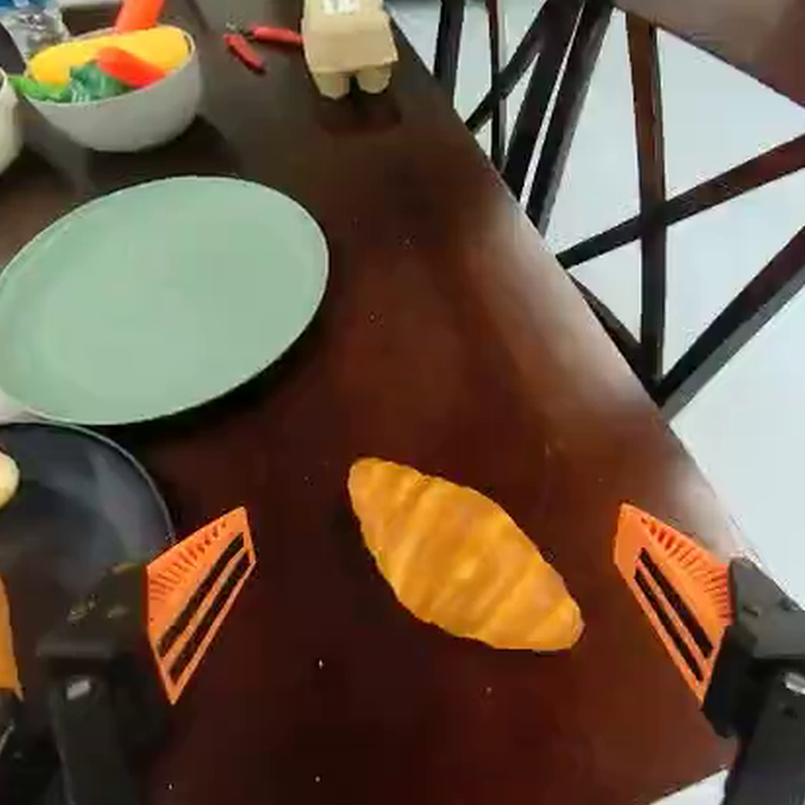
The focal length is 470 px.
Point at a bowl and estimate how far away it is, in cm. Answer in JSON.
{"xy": [139, 119], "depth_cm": 39.4}
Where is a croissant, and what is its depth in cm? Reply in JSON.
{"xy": [460, 564], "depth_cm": 21.6}
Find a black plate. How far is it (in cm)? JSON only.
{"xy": [88, 509], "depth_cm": 27.8}
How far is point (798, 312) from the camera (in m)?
1.276
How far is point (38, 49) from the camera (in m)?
0.419
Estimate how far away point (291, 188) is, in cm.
42.5
